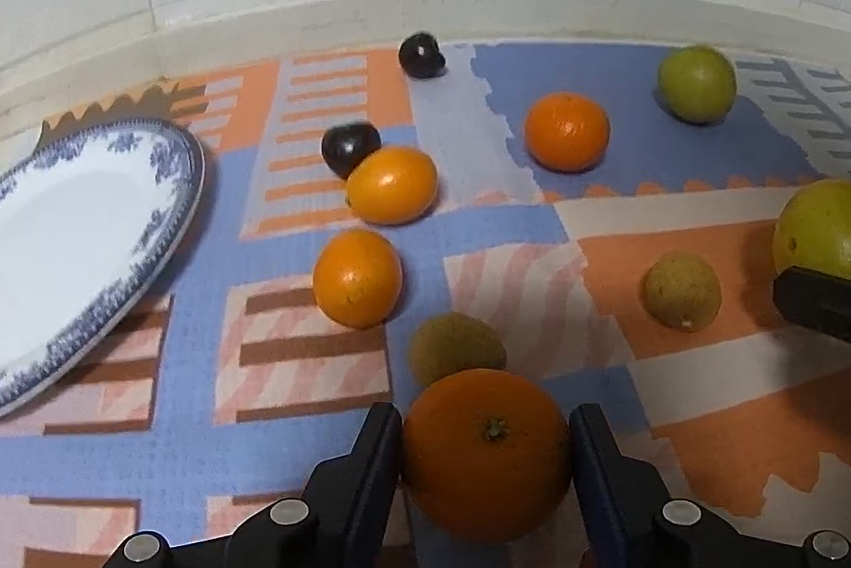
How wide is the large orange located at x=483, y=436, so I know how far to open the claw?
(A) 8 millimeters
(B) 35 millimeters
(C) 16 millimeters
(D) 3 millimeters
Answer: (B)
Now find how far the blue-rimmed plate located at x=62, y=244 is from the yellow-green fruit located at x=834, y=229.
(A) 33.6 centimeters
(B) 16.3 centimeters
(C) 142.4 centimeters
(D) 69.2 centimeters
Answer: (A)
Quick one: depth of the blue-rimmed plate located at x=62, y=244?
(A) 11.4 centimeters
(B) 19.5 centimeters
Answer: (B)
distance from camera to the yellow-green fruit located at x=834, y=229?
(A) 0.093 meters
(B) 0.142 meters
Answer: (B)
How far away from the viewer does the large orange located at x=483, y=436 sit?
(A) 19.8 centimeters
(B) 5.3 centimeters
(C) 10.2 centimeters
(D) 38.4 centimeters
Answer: (C)
